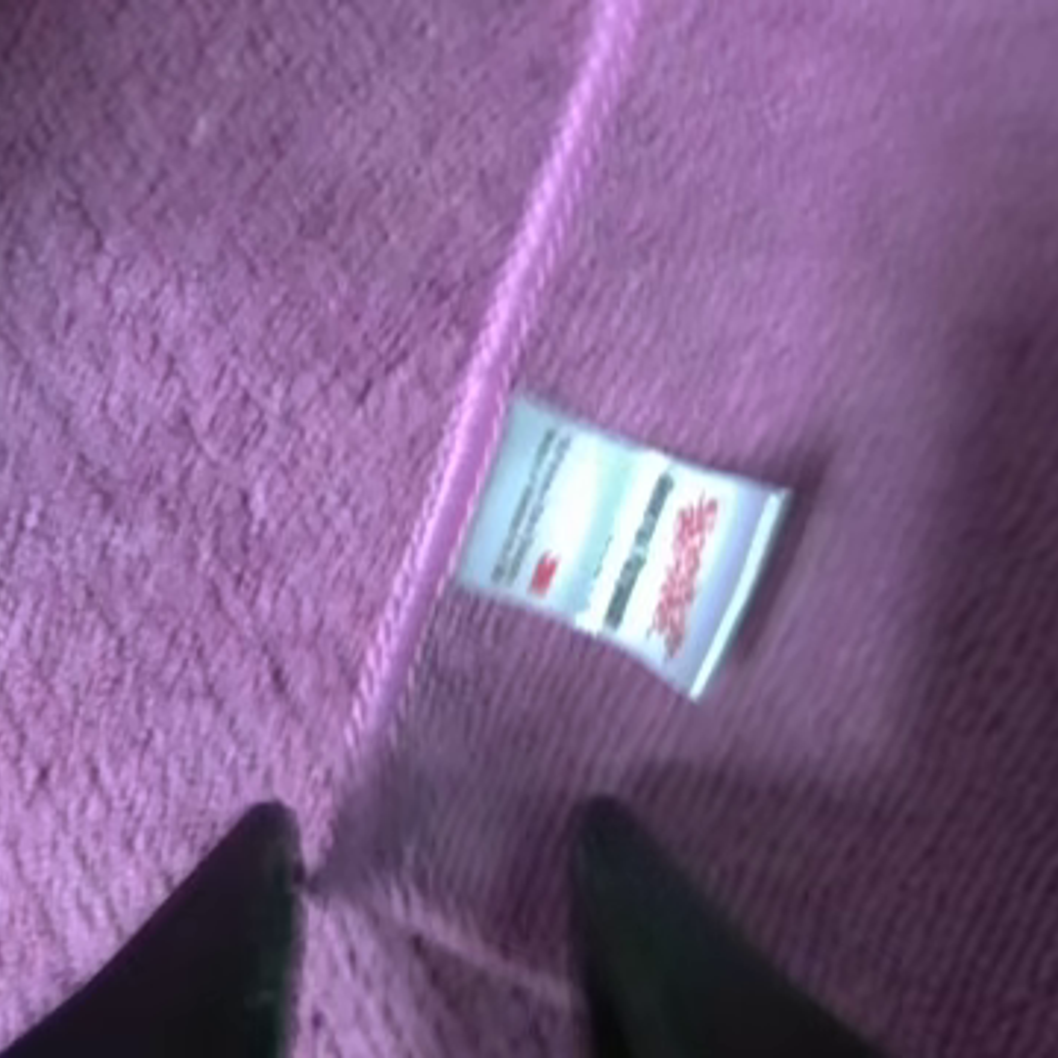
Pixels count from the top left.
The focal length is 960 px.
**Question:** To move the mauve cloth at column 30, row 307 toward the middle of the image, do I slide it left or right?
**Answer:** Right.

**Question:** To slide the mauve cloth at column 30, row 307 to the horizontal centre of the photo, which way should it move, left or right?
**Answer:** Right.

